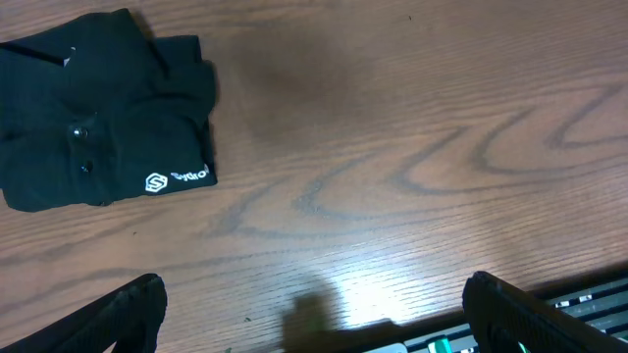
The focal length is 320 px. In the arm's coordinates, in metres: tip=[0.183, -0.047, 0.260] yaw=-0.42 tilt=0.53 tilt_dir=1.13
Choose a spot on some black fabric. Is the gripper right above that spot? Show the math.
Black fabric: at (105, 123)
Where the gripper would land: (311, 222)
Gap right in the image: about -0.211 m
Gap up in the image: about 0.102 m
Image right, in the arm's axes = (cos(yaw), sin(yaw)) = (cos(-0.42), sin(-0.42)) = (0.913, -0.408)
Image up, in the arm's axes = (-sin(yaw), cos(yaw)) = (0.408, 0.913)
Move = gap right * image right + gap up * image up = -0.211 * (0.913, -0.408) + 0.102 * (0.408, 0.913) = (-0.151, 0.179) m
Goal = tip + move = (0.183, -0.047) + (-0.151, 0.179) = (0.032, 0.132) m
Distance to move = sqrt((-0.151)^2 + 0.179^2) = 0.234 m
Lined up (within 0.02 m)? 0.234 >= 0.02, so no
